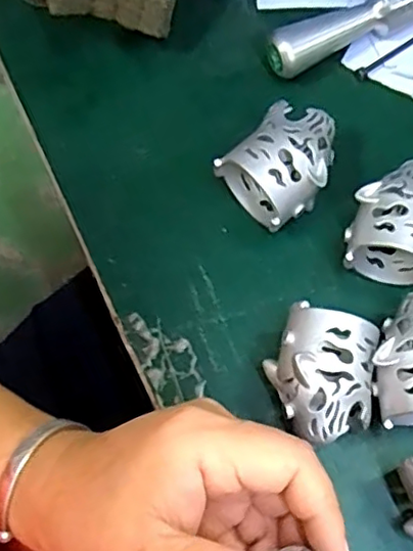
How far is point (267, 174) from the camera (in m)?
0.270
